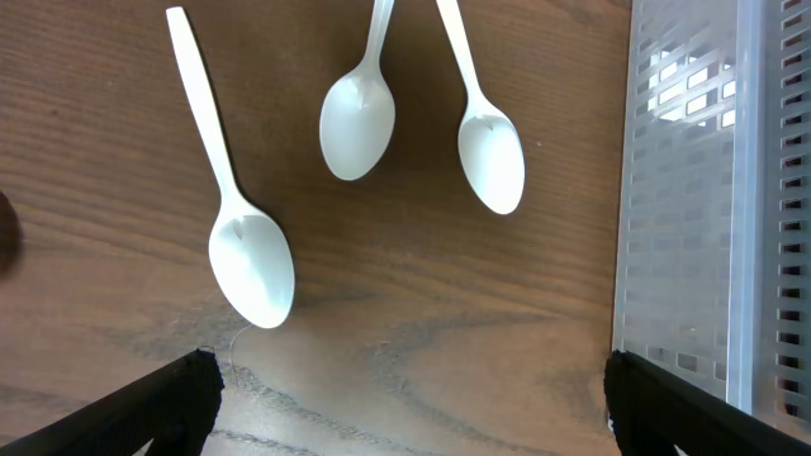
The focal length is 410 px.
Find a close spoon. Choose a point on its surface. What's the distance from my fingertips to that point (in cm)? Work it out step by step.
Where the fingertips would meet: at (405, 374), depth ≈ 9.5 cm
Close spoon: at (249, 251), depth ≈ 20.0 cm
Forward = object depth - fingertip depth = 20.0 - 9.5 = 10.5 cm
Right of the fingertips ≈ -7.7 cm
Down from the fingertips ≈ -2.3 cm
Total distance = √(forward² + right² + down²) = √(10.5² + (-7.7)² + (-2.3)²) = 13.2 cm
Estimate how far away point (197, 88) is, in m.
0.207
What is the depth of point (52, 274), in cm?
18.9
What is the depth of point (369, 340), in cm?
21.4
